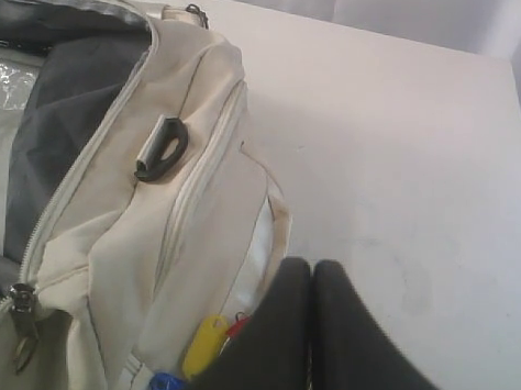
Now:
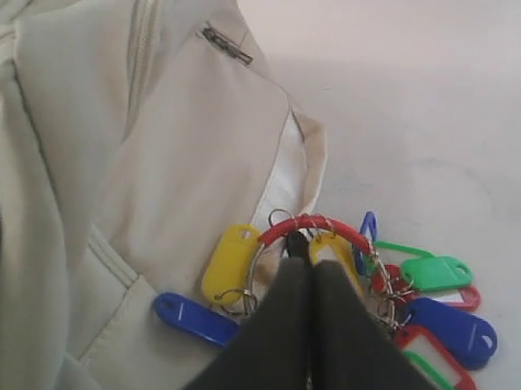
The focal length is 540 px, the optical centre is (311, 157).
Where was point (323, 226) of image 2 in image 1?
hidden
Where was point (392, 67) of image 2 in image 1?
[361, 128]
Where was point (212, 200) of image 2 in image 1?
[197, 293]
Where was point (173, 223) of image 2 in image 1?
[167, 317]
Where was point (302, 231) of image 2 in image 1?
hidden
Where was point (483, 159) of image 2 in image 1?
[410, 246]
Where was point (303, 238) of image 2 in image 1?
hidden
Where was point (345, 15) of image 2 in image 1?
[332, 53]
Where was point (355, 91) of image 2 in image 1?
[325, 153]
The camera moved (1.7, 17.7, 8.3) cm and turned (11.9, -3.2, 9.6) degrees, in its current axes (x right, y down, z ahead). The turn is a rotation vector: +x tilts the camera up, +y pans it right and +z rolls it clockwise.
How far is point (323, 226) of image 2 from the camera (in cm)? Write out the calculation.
Same point in image 1: hidden, so can't triangulate
Depth ≈ 31.0 cm
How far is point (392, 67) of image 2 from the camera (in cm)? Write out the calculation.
Same point in image 1: (361, 128)
Lens distortion: small
Without the rotation = (361, 128) rotated by (-11.9, 3.2, -9.6) degrees = (396, 230)
Shift in y = 230 - 67 = 163 px
Pixels from centre = 230 - 157 = 73 px
Depth = (focal length × move down - pixels from centre × move ahead) / shift = (540 × 17.7 - 73 × 8.3) / 163 = (9558 - 605.9) / 163 = 8952.1 / 163 = 54.9 cm
